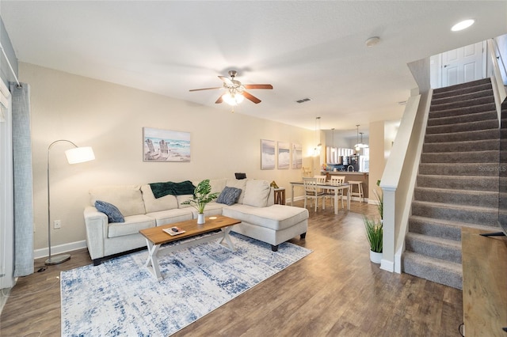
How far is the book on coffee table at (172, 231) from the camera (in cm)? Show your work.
Endpoints: (162, 229), (185, 231)
Actual size ≈ 28.0 cm
Size in pixels = √((185 − 162)² + (231 − 229)²) = 23 px
Focal length ≈ 210 px
Distance from the camera = focal length × actual size ÷ size in pixels = 210 × 28.0 ÷ 23 = 255.7 cm
